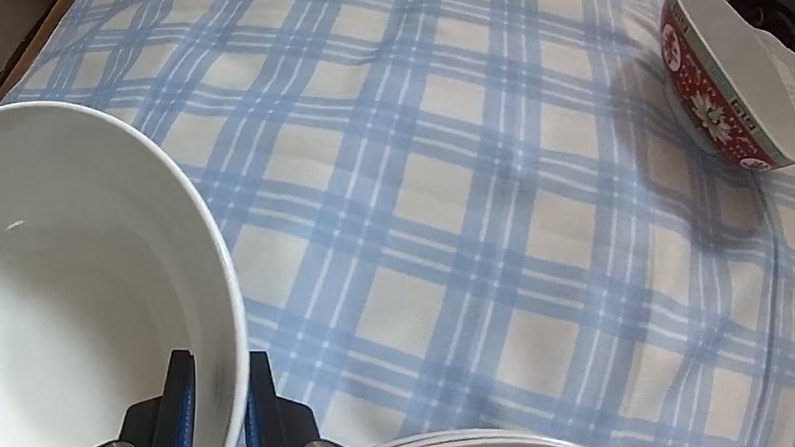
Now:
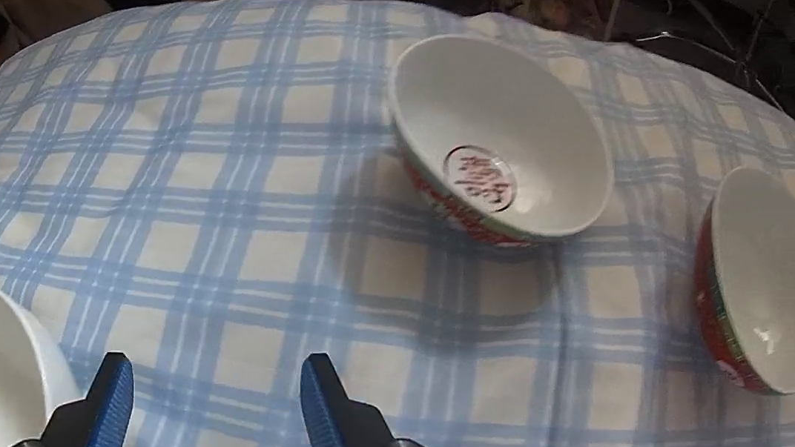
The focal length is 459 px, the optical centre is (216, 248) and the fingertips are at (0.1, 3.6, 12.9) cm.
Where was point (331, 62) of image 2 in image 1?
out of view
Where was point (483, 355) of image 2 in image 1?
[731, 258]
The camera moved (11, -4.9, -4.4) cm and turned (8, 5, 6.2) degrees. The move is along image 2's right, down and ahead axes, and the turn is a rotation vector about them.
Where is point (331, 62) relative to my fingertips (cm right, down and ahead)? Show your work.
In image 1: out of view, so can't triangulate
Depth: about 26.6 cm
Right of the camera: about 7.2 cm
Down from the camera: about -11.7 cm
Offset = (right, down, depth) - fingertips = (7.2, -11.7, 26.6) - (0.1, 3.6, 12.9) = (7.1, -15.3, 13.7) cm
Between the fingers? no
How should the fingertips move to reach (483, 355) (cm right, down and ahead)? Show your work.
In image 1: (731, 258)
Lens distortion: too large to triangulate
Depth: about 16.6 cm
Right of the camera: about 11.2 cm
Down from the camera: about 4.5 cm
Offset = (right, down, depth) - fingertips = (11.2, 4.5, 16.6) - (0.1, 3.6, 12.9) = (11.1, 0.9, 3.7) cm
Between the fingers? no
